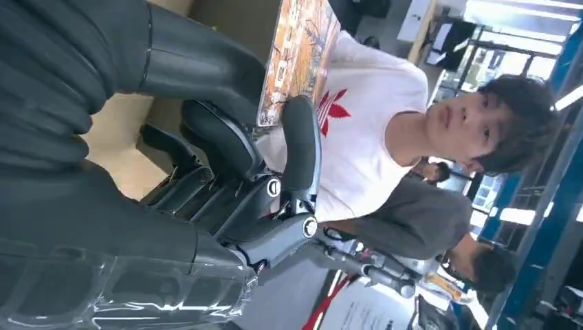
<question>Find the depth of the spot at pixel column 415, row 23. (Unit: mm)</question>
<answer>About 2250 millimetres from the camera.</answer>
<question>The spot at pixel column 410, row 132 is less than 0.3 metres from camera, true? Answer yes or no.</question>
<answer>no</answer>
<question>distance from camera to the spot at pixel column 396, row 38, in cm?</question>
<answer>Close to 234.4 centimetres.</answer>
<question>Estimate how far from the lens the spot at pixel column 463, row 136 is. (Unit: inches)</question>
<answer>Approximately 22.1 inches.</answer>
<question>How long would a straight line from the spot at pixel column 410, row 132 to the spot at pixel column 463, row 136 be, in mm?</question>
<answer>It comes to 115 millimetres.</answer>
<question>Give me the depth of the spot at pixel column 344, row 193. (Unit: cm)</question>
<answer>72.1 centimetres from the camera.</answer>
